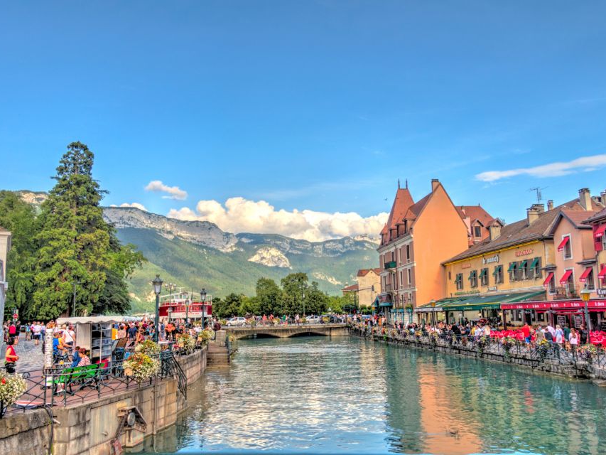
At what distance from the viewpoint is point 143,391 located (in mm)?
17455

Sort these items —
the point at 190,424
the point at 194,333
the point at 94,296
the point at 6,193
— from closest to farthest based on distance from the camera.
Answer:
the point at 190,424 → the point at 194,333 → the point at 94,296 → the point at 6,193

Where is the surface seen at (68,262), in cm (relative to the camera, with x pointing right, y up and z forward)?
(-2190, -329, 5050)

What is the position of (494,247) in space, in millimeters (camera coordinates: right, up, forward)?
(19000, -1938, 52616)

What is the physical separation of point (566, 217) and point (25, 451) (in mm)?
39957

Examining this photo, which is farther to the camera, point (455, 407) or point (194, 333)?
point (194, 333)

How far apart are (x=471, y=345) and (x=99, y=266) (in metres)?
35.8

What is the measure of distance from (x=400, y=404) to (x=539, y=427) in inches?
272

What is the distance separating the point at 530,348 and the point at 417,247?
113 ft

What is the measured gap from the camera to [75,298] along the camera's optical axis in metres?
49.5

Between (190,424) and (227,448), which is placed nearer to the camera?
(227,448)

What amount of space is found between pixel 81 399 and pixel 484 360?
30.3 m

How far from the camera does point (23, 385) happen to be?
12085 millimetres

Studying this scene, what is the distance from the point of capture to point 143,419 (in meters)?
17.3

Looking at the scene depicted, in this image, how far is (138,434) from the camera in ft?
55.7

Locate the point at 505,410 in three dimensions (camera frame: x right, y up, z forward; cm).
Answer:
(832, -752, 2183)

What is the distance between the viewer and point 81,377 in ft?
50.9

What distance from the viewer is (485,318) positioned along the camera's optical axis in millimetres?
52821

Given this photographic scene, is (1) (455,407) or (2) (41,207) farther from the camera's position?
(2) (41,207)

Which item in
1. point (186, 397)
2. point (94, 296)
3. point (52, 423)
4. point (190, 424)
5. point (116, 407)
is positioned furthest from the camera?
point (94, 296)

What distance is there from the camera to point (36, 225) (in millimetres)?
56212

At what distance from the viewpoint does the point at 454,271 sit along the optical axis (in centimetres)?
6413

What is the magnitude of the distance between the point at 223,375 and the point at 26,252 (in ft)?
93.6
